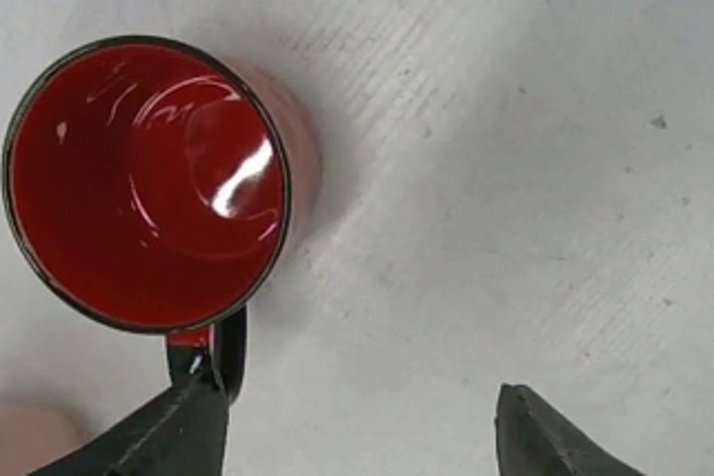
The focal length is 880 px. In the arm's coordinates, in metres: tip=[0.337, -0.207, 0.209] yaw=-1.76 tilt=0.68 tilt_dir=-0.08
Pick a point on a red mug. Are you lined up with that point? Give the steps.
Red mug: pixel (159, 161)
Going straight down, the gripper lands at: (420, 237)
Offset right in the image ≈ -0.100 m
Offset up in the image ≈ 0.028 m
Image right, in the arm's axes = (cos(yaw), sin(yaw)) = (cos(-1.76), sin(-1.76)) = (-0.188, -0.982)
Image up, in the arm's axes = (-sin(yaw), cos(yaw)) = (0.982, -0.188)
Move = offset right × image right + offset up × image up = -0.100 × (-0.188, -0.982) + 0.028 × (0.982, -0.188) = (0.046, 0.093) m
Goal = tip + move = (0.337, -0.207) + (0.046, 0.093) = (0.383, -0.114) m
Length of the move = √(0.046² + 0.093²) = 0.104 m
Lined up (within 0.02 m)? 0.104 ≥ 0.02, so no
